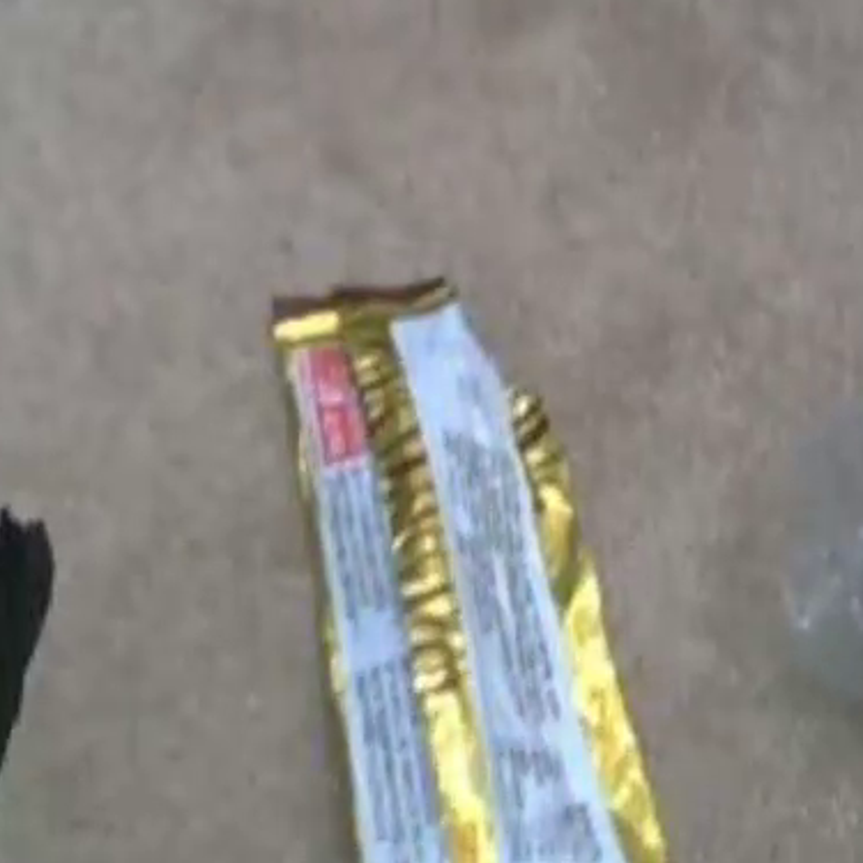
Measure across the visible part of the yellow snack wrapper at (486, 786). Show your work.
Physical span ≈ 6.8 cm
Edge pixels: (350, 806), (644, 764)
Apparent span = √((644 − 350)² + (806 − 764)²) = 297 px
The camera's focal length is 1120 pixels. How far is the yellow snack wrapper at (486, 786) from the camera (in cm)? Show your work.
Depth = focal length × physical span / apparent span = 1120 × 6.8 / 297 = 25.6 cm
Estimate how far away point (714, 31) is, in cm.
40.8
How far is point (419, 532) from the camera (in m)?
0.268
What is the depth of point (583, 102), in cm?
37.6
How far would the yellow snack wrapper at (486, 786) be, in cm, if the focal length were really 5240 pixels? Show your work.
Depth = focal length × physical span / apparent span = 5240 × 6.8 / 297 = 120.0 cm
